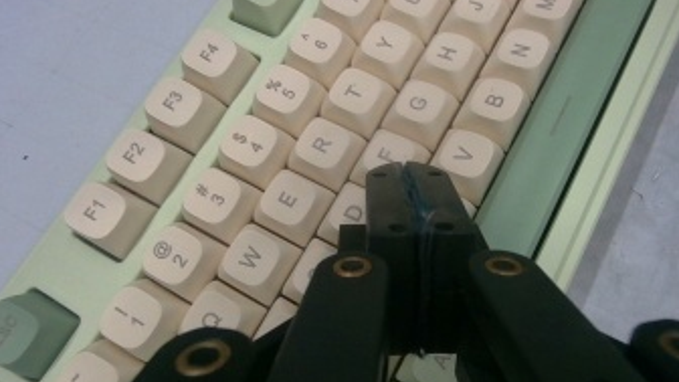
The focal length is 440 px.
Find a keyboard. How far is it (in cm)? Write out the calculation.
Pixel: (255, 138)
Endpoints: (28, 258), (671, 46)
Size in the image = sqrt((671 - 28)**2 + (258 - 46)**2) = 677 px
True size ~ 20.2 cm
Depth = focal length * true size / size in the image = 440 * 20.2 / 677 = 13.1 cm
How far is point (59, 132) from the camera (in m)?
0.182
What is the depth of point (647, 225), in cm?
13.5
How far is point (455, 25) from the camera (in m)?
0.133
